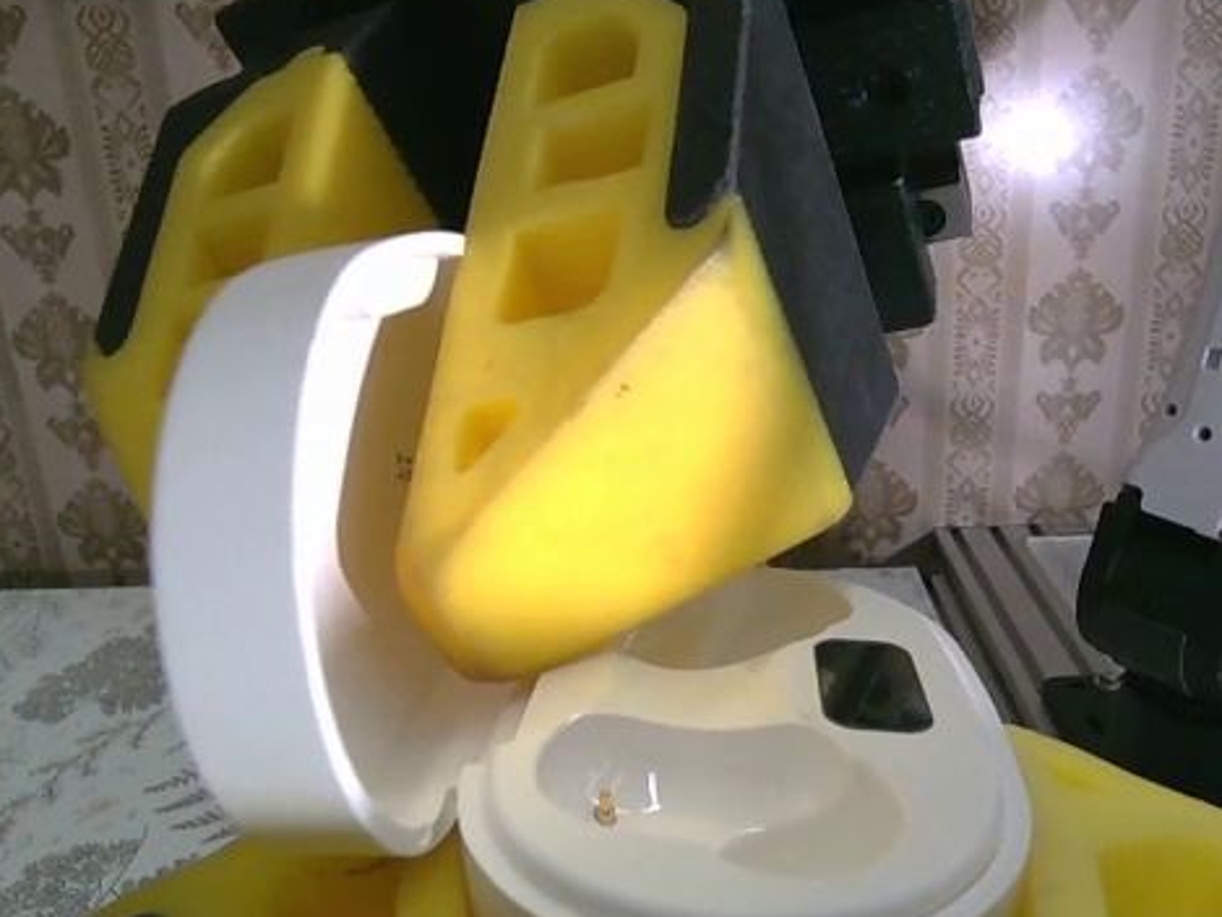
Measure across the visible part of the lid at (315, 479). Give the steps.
Physical size: about 3.8 cm
Opposite edges: (290, 258), (359, 851)
Size in the image = sqrt((359 - 290)^2 + (851 - 258)^2) = 597 px
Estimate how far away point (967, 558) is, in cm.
70.8
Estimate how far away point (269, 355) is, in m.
0.063
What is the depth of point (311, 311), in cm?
6.4
